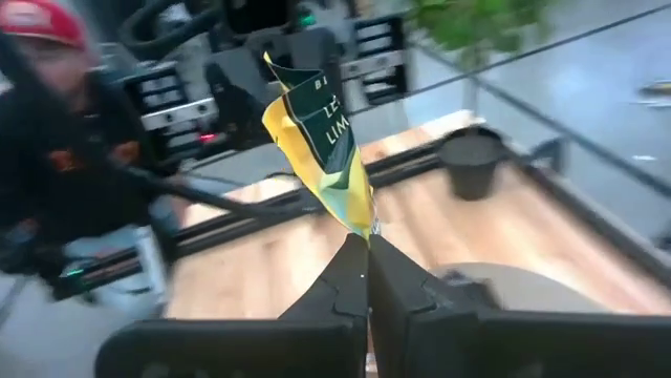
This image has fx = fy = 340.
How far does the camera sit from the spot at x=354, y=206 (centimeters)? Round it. Somewhere near 11 centimeters.
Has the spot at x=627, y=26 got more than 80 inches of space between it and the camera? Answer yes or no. yes
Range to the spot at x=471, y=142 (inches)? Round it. 24 inches, roughly.
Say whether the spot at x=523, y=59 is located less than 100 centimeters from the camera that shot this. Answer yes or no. no
